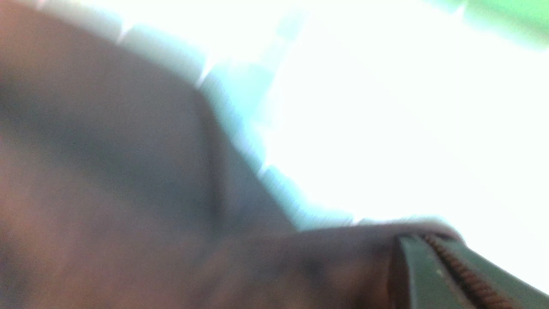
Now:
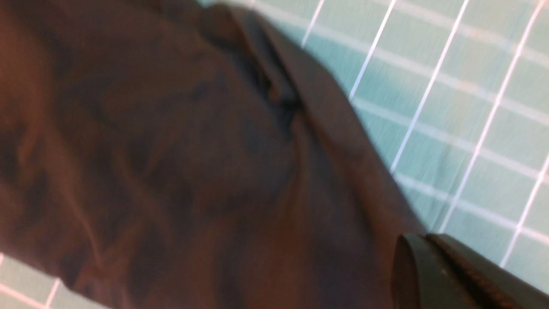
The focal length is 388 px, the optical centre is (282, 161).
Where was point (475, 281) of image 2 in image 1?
on the gripper
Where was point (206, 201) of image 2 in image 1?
out of view
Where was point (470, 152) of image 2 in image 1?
out of view
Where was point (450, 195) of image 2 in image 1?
out of view
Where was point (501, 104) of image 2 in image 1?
out of view
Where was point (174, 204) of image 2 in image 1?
out of view
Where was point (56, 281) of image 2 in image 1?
out of view
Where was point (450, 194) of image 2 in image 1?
out of view
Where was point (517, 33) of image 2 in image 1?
out of view
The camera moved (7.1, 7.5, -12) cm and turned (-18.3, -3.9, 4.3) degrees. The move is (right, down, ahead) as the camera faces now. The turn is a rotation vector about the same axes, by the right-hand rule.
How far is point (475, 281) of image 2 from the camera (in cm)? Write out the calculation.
Match in image 1: it moves with the camera, so can't triangulate
Depth by eye ≈ 8.4 cm
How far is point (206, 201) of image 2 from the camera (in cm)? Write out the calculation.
Match in image 1: out of view, so can't triangulate
Depth by eye ≈ 27.7 cm
